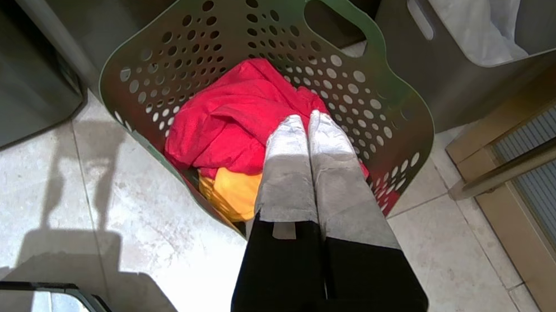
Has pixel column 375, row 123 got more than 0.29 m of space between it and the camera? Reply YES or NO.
YES
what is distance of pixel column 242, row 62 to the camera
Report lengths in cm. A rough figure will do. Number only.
63
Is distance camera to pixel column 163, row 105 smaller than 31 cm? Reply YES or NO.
NO
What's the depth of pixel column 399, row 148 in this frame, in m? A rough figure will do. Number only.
0.51
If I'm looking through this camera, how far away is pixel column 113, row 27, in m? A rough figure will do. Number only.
0.53
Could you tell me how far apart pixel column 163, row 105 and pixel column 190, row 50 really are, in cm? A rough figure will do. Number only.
10
